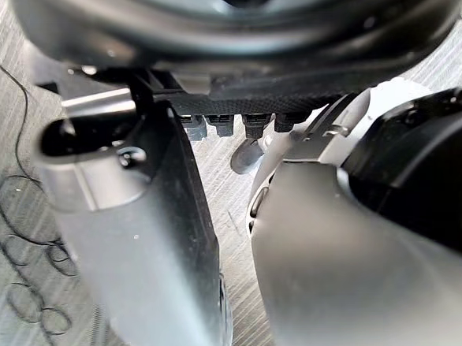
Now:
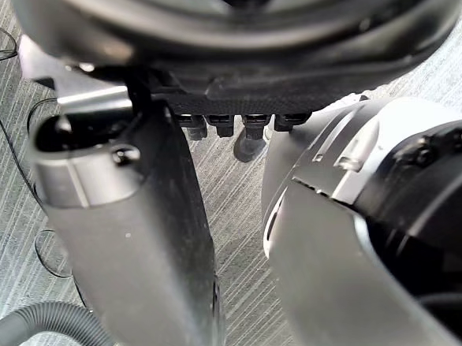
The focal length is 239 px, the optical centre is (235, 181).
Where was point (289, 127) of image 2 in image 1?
on the gripper
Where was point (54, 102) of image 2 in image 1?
[21, 178]
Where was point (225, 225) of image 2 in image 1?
hidden
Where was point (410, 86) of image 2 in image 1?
hidden
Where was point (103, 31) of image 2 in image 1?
on the gripper
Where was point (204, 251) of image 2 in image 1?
on the gripper
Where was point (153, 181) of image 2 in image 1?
on the gripper
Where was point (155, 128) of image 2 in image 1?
on the gripper
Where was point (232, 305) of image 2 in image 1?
out of view
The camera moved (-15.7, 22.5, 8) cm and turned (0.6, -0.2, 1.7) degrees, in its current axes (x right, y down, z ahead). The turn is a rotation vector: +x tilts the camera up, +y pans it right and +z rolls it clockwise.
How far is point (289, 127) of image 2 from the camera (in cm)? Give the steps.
Same point in image 1: it moves with the camera, so can't triangulate
Depth ≈ 11.8 cm
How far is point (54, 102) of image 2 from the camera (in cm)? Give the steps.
Same point in image 1: (21, 178)
Lens distortion: small
Without the rotation = (21, 178) rotated by (-0.6, 0.2, -1.7) degrees = (23, 187)
Parallax in y = 187 - 102 = 85 px
Pixels from centre = 187 - 181 = 6 px
Depth = (focal length × move down - pixels from centre × move ahead) / parallax = (239 × 22.5 - 6 × 8) / 85 = (5377.5 - 48) / 85 = 5329.5 / 85 = 62.7 cm
